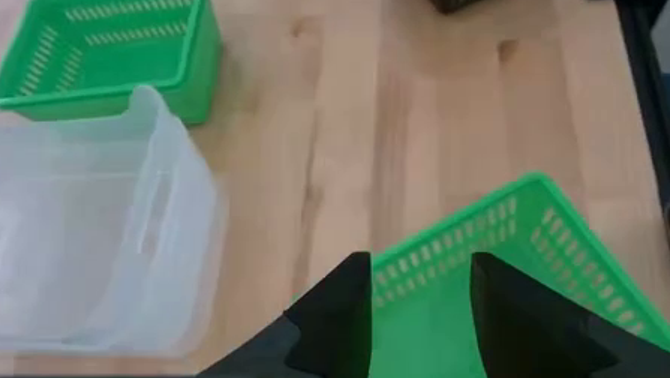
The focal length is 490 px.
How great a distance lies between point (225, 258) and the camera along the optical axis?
1.114ft

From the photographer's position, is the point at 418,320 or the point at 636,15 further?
the point at 636,15

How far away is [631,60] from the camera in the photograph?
0.339 metres

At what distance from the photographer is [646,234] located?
28.0 centimetres

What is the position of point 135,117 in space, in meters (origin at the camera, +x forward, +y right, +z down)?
(0.344, -0.135, -0.049)

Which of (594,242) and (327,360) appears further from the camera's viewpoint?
(594,242)

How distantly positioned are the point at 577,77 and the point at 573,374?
33.6 cm

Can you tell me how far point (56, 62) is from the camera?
421 mm

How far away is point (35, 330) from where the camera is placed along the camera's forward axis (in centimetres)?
34.7

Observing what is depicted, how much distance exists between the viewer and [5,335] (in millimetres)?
350

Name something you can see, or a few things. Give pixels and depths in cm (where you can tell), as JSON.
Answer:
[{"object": "clear basket", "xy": [45, 248]}, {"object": "green basket", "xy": [441, 330], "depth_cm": 28.4}]

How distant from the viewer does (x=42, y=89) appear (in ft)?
1.329

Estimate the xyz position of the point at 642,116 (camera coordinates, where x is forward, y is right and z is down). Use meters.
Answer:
(0.317, 0.213, -0.050)

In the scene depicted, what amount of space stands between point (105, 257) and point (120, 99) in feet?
0.368

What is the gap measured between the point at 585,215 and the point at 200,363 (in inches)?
10.22

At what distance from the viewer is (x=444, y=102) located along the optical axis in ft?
1.168

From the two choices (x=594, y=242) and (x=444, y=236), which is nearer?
(x=594, y=242)

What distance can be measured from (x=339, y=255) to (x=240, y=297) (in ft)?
0.230
